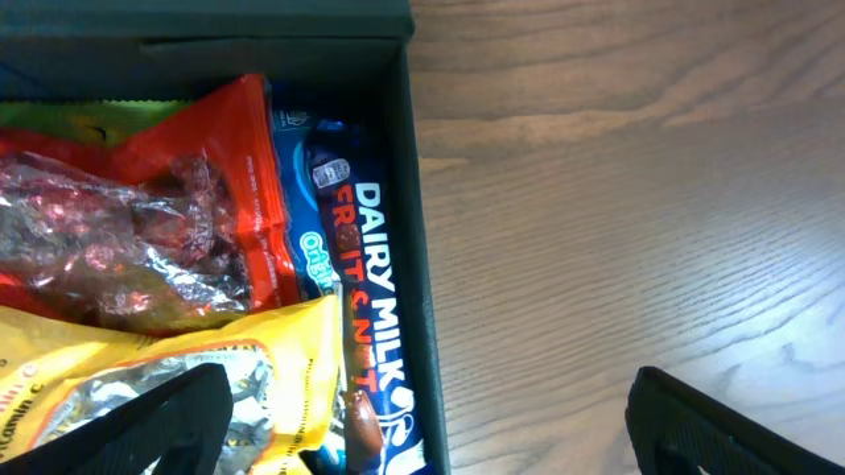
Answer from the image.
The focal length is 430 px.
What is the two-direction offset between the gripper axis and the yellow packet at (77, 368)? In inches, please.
In the gripper's frame, pointing the fingers straight at the yellow packet at (77, 368) calls for a shift of 4.4 inches left and 1.0 inches down.
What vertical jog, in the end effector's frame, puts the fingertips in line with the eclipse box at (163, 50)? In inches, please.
For the arm to point straight at the eclipse box at (163, 50), its up/down shift in gripper coordinates is 2.6 inches up.
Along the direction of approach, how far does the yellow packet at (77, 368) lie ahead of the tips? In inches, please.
To be level with the yellow packet at (77, 368), the gripper must still advance 1.3 inches.
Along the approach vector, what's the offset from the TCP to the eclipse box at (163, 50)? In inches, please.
Along the tool axis, the eclipse box sits beyond the tool tip by 2.7 inches.
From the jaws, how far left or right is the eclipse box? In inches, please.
Seen from the wrist camera, the eclipse box is offset from the fingertips by 3.1 inches left.
